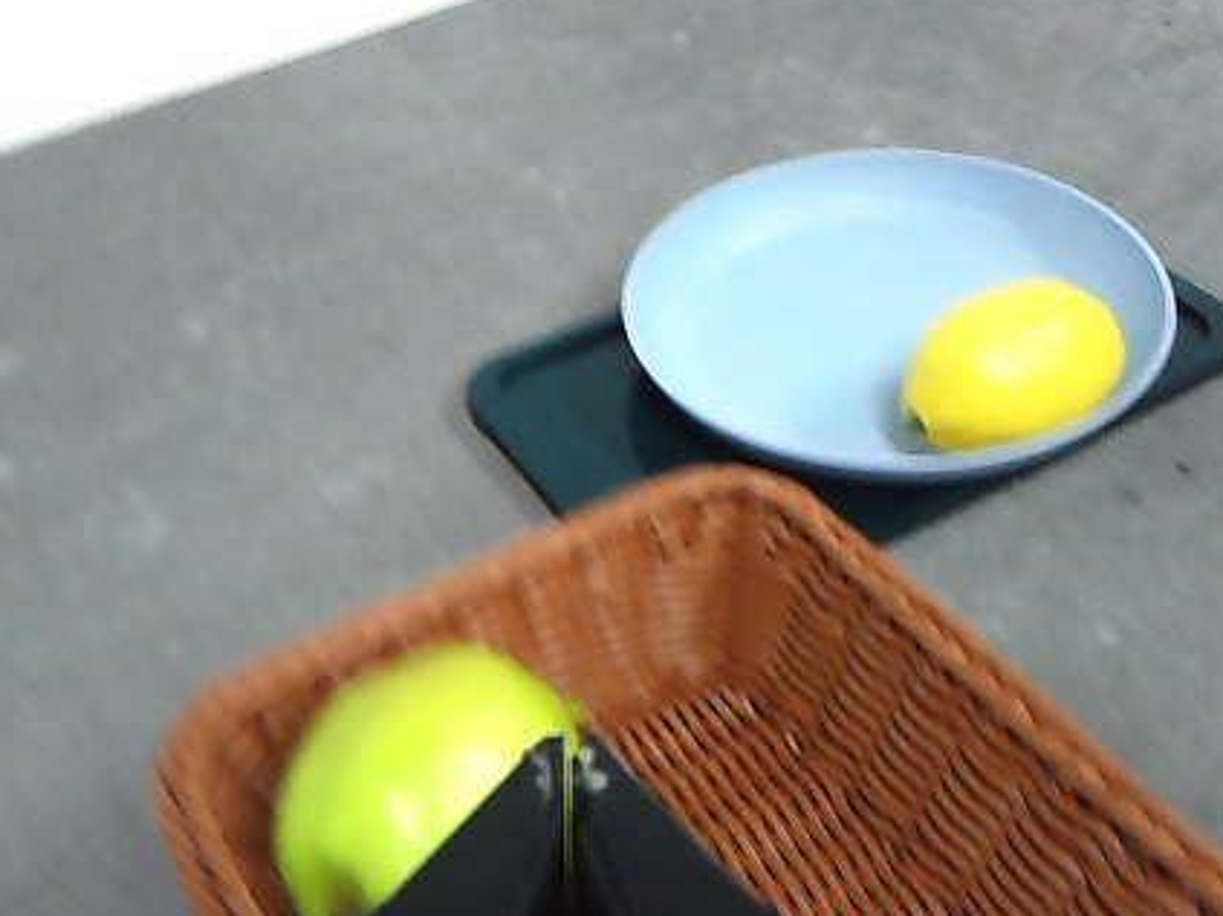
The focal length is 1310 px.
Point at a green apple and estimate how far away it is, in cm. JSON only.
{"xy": [406, 770], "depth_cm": 29.7}
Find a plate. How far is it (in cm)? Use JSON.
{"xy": [808, 299], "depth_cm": 54.3}
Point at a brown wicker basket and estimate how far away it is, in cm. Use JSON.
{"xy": [923, 807], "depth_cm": 34.3}
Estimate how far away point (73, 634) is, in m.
0.451
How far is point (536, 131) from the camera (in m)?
0.679
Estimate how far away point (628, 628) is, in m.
0.393
